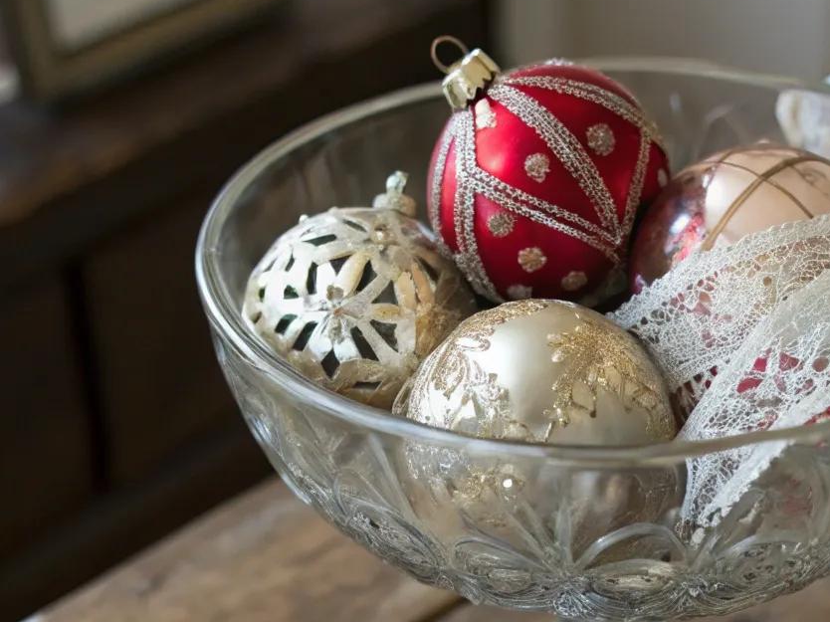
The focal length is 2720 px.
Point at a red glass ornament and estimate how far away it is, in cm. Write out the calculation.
Position in the image: (541, 179)
Edge pixels: (538, 295), (544, 63)
Apparent span = √((544 − 538)² + (295 − 63)²) = 232 px
Real span ≈ 5.7 cm
Depth = focal length × real span ÷ apparent span = 2720 × 5.7 ÷ 232 = 66.8 cm
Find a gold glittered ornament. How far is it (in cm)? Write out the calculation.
Position in the image: (541, 379)
Edge pixels: (416, 373), (667, 391)
Apparent span = √((667 − 416)² + (391 − 373)²) = 252 px
Real span ≈ 5.7 cm
Depth = focal length × real span ÷ apparent span = 2720 × 5.7 ÷ 252 = 61.5 cm
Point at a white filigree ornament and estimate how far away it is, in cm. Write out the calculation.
Position in the image: (356, 297)
Edge pixels: (256, 330), (454, 266)
Apparent span = √((454 − 256)² + (330 − 266)²) = 208 px
Real span ≈ 5.0 cm
Depth = focal length × real span ÷ apparent span = 2720 × 5.0 ÷ 208 = 65.4 cm
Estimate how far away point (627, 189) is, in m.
0.667
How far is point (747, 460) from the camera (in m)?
0.600
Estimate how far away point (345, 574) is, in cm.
79.0
